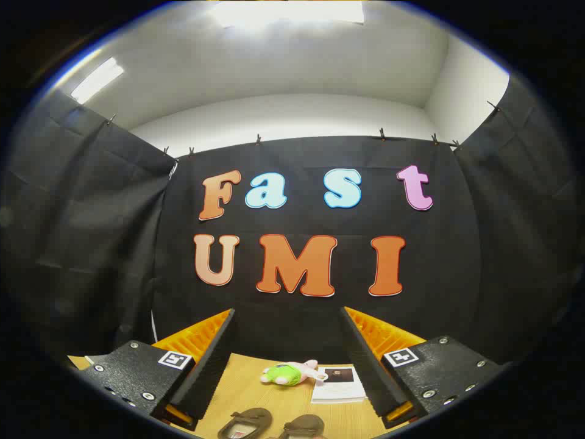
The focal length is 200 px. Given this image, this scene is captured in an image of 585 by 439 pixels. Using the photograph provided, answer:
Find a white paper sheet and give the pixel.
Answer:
(340, 384)

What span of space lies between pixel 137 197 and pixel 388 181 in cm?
151.3

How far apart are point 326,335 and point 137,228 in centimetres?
126.4

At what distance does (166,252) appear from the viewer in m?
1.070

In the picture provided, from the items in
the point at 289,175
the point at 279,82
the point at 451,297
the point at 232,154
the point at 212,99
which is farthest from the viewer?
the point at 212,99

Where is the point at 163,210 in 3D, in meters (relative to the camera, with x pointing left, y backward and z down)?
(0.917, -1.207, -0.087)

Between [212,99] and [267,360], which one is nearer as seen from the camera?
[267,360]

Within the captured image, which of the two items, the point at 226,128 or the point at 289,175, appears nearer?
the point at 289,175

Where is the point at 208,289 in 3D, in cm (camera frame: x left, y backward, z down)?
(44.2, -92.9, 41.9)

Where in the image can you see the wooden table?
[244,390]

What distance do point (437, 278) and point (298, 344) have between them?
2.394ft

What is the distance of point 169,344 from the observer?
0.254ft

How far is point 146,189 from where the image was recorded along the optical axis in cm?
110.3

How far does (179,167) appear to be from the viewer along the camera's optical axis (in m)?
1.359

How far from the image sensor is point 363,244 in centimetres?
85.8

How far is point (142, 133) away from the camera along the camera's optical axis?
231.2cm

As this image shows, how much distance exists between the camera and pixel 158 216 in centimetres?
115.6

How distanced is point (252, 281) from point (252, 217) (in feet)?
1.230

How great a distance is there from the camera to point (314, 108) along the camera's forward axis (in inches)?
72.82
